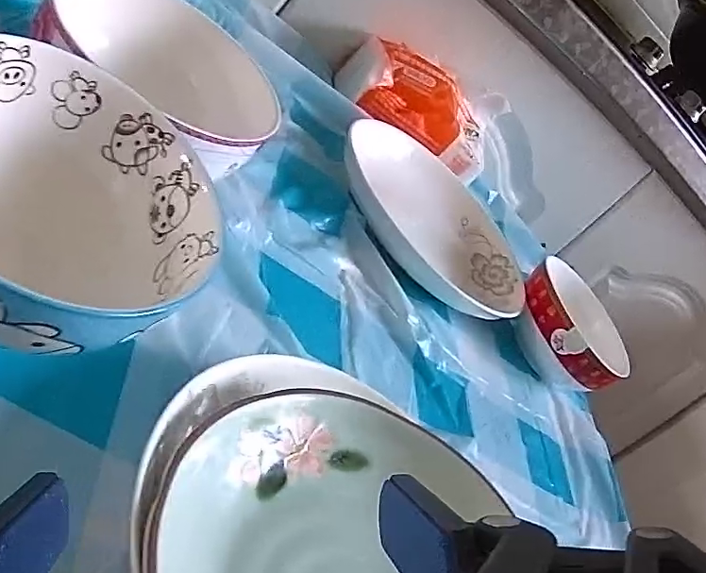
the surface at (59, 400) distance from viewpoint: 199 millimeters.
the surface at (327, 47)–the surface at (59, 400) distance: 447 millimeters.
distance from the surface at (462, 33) to the surface at (529, 132): 133 millimeters.
the surface at (692, 330)–the surface at (577, 226) distance: 248 millimeters.
camera range to the surface at (529, 132): 643 millimeters.
proximity winner the surface at (327, 47) vs the surface at (692, 330): The surface at (327, 47).
distance from camera to the surface at (577, 226): 725 millimeters.
